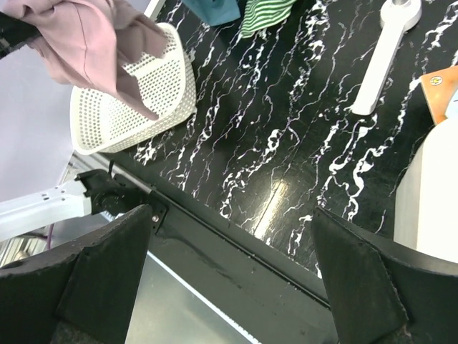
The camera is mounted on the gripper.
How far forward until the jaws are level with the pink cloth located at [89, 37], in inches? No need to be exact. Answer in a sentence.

The gripper's remaining advance to be level with the pink cloth located at [89, 37] is 13 in.

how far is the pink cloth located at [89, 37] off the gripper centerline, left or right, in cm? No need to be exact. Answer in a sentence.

The side offset from the fingertips to the pink cloth located at [89, 37] works out to 20 cm to the left.

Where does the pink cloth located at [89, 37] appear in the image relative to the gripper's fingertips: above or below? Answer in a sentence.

The pink cloth located at [89, 37] appears above the gripper's fingertips in the image.

